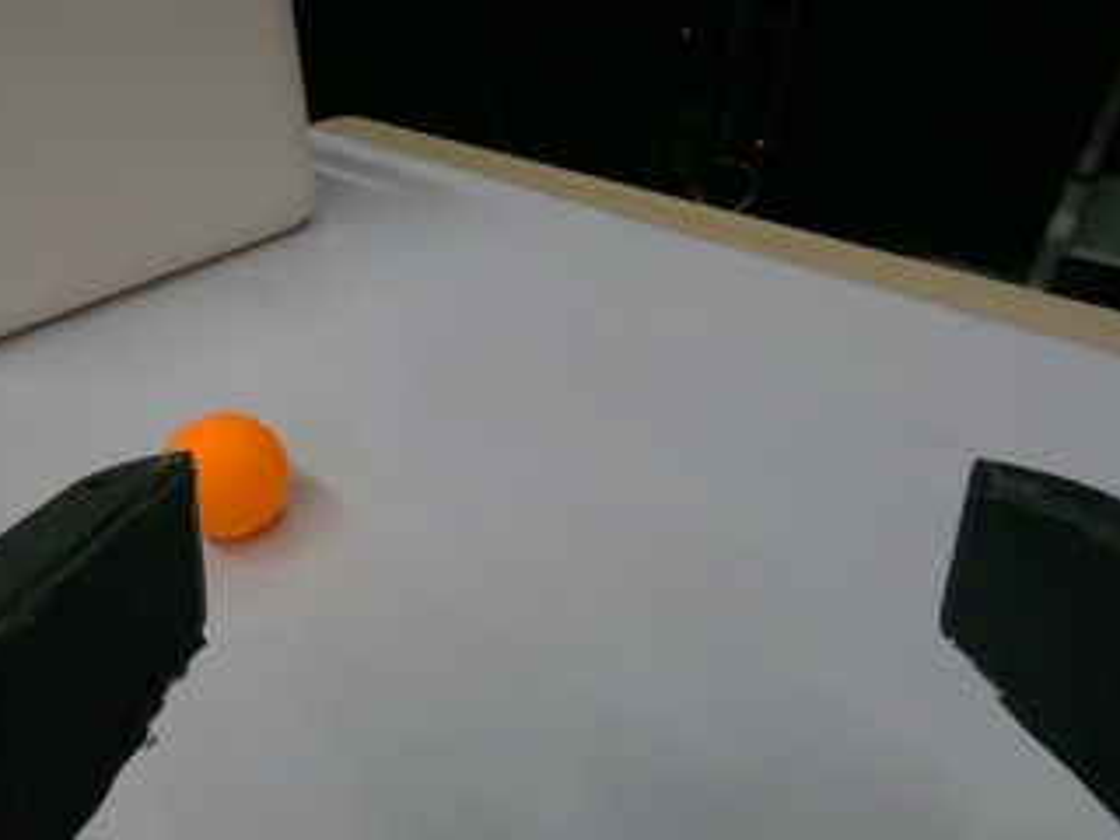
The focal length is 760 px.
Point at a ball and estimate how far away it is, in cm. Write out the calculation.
Pixel: (229, 474)
Endpoints: (214, 414), (261, 535)
Size in the image = sqrt((261 - 214)^2 + (535 - 414)^2) = 130 px
True size: about 4.1 cm
Depth = focal length * true size / size in the image = 760 * 4.1 / 130 = 24.0 cm
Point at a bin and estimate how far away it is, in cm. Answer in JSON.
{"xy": [36, 159], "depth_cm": 33.3}
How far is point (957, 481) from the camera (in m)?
0.253
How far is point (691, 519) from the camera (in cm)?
24.5
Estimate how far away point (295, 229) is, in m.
0.453
